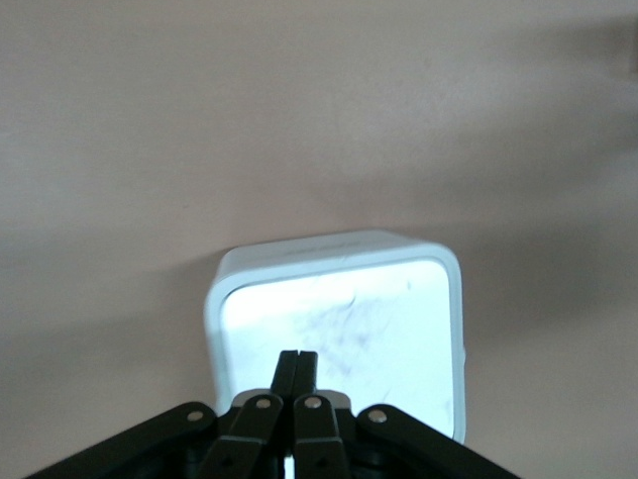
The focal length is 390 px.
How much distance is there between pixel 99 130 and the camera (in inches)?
11.26

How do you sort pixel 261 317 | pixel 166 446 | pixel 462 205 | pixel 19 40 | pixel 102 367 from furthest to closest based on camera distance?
pixel 462 205, pixel 102 367, pixel 19 40, pixel 261 317, pixel 166 446

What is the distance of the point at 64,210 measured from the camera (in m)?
0.290

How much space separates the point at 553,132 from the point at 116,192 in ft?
1.253

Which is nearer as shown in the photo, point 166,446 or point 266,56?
point 166,446

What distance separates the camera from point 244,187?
0.313m

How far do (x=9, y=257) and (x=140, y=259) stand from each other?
0.091 m

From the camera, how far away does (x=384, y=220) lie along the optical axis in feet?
1.117

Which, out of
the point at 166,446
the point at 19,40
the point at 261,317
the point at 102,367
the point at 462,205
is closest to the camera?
the point at 166,446

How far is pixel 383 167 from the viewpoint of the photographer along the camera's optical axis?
0.333m

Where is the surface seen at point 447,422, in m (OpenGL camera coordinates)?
(0.083, -0.119, -0.250)

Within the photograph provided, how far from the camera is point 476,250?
0.363 m

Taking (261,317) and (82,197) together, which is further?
(82,197)

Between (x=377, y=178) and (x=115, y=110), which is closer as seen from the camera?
(x=115, y=110)

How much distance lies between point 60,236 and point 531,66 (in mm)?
416

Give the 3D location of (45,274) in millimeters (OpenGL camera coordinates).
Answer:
(-206, -26, -294)

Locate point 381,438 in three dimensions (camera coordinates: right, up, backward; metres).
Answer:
(0.016, -0.052, -0.102)

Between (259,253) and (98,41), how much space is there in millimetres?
188

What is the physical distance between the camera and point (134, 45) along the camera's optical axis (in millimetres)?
282

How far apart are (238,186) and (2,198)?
167 mm

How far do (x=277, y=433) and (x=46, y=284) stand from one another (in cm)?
27.0

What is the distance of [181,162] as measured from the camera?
301 mm

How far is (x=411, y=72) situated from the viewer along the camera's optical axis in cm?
32.5
